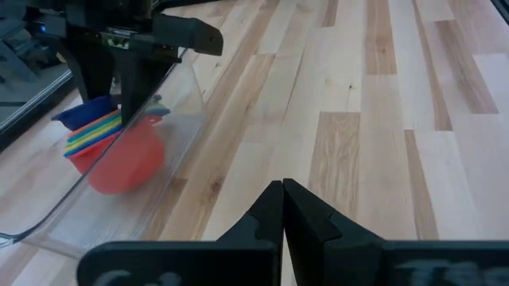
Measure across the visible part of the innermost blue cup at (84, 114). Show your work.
Real size ≈ 1.6 cm
Edge pixels: (80, 105), (88, 122)
Size in the image = √((88 - 80)² + (122 - 105)²) = 19 px
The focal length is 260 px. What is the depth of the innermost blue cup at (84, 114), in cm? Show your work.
Depth = focal length × real size / size in the image = 260 × 1.6 / 19 = 21.9 cm
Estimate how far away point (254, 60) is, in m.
0.424
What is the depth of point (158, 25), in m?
0.177
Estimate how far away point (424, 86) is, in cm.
30.1
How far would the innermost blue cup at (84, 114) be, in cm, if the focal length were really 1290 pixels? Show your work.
Depth = focal length × real size / size in the image = 1290 × 1.6 / 19 = 108.6 cm
